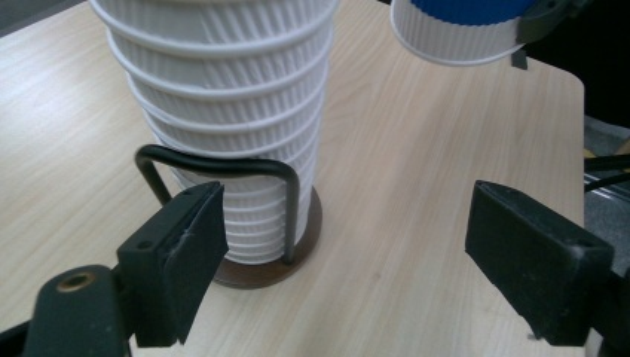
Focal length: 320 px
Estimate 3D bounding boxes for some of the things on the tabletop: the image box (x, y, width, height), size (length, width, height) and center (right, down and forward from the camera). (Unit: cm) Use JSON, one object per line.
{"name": "dark metal cup holder", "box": [135, 144, 187, 145], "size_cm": [10.0, 4.4, 12.8], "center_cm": [-2.7, 2.1, 18.4]}

